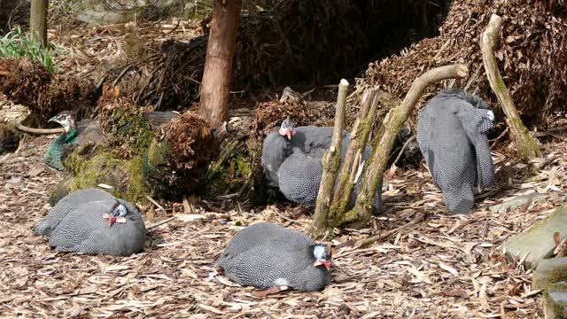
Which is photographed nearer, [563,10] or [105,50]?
[563,10]

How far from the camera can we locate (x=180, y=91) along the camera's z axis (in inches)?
683

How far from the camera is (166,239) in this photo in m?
11.3

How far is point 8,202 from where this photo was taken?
13.6 meters

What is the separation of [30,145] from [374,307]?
7931mm

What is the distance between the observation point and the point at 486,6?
1273 cm

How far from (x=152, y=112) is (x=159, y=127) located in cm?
208

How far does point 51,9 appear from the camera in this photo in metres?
23.1

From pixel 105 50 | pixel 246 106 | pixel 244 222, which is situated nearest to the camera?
pixel 244 222

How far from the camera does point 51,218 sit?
11.5 metres

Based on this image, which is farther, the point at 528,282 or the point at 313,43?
the point at 313,43

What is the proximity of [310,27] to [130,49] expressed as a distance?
195cm

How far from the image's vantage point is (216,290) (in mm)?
9662

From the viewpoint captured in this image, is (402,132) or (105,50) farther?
(105,50)

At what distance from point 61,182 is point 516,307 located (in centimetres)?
551

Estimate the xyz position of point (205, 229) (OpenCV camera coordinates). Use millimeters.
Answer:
(-523, 470, 11525)

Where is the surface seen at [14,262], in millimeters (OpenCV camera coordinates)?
(-1706, 655, 10964)

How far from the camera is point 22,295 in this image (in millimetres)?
9988

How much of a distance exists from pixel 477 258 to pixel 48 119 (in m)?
8.00

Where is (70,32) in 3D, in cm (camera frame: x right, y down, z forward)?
(-274, -164, 2223)

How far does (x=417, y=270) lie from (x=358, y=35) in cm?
934

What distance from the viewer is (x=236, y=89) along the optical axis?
17916 mm

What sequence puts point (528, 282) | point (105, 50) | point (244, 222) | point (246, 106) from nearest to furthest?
point (528, 282), point (244, 222), point (246, 106), point (105, 50)
